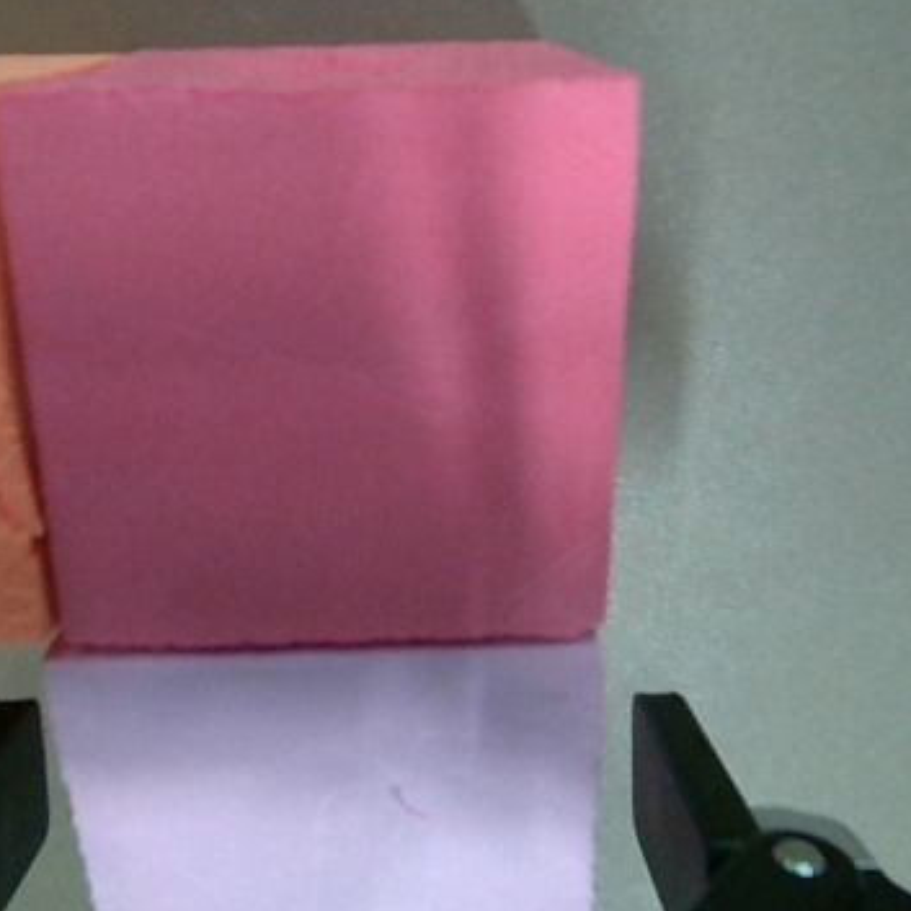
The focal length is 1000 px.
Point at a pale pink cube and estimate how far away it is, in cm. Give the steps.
Location: (321, 806)
Endpoints: (70, 801), (597, 801)
Size in the image = 597 - 70 = 527 px
Actual size ~ 6.1 cm
Depth = focal length * actual size / size in the image = 1000 * 6.1 / 527 = 11.6 cm
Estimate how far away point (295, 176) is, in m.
0.09
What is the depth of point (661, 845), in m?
0.13
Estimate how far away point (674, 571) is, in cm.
17.6
